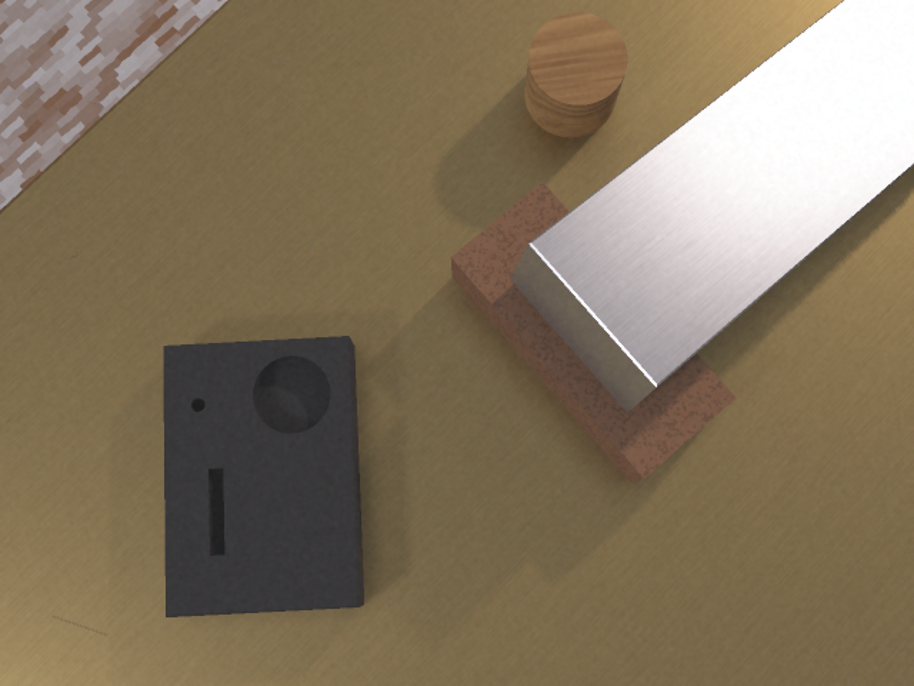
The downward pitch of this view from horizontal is 80 degrees.
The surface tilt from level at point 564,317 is 78 degrees.
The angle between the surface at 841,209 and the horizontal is 12 degrees.
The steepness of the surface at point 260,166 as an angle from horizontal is 0 degrees.
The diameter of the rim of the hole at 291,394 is 23 millimeters.
